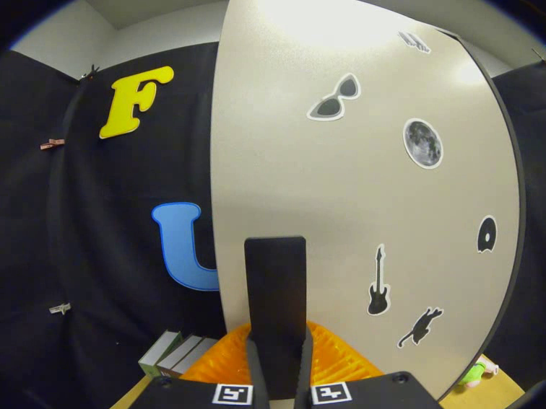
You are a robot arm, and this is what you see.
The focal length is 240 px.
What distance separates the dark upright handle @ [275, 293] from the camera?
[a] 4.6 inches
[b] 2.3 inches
a

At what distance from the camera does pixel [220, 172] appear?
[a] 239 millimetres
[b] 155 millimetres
b

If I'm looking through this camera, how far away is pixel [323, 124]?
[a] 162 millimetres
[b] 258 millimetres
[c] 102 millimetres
a

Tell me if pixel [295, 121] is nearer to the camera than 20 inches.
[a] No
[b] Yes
b

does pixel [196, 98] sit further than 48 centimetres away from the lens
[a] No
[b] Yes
b

